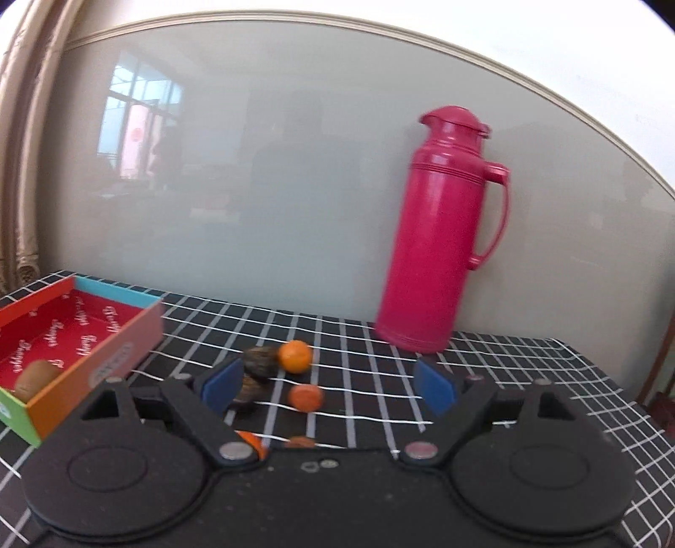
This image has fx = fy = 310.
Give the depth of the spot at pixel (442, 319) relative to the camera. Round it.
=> Approximately 46 cm
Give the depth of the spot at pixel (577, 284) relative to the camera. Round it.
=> Approximately 57 cm
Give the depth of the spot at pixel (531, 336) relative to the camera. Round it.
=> Approximately 60 cm
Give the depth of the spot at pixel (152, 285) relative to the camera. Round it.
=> Approximately 54 cm
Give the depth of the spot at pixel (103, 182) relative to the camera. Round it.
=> Approximately 48 cm
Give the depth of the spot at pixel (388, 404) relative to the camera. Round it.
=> Approximately 33 cm
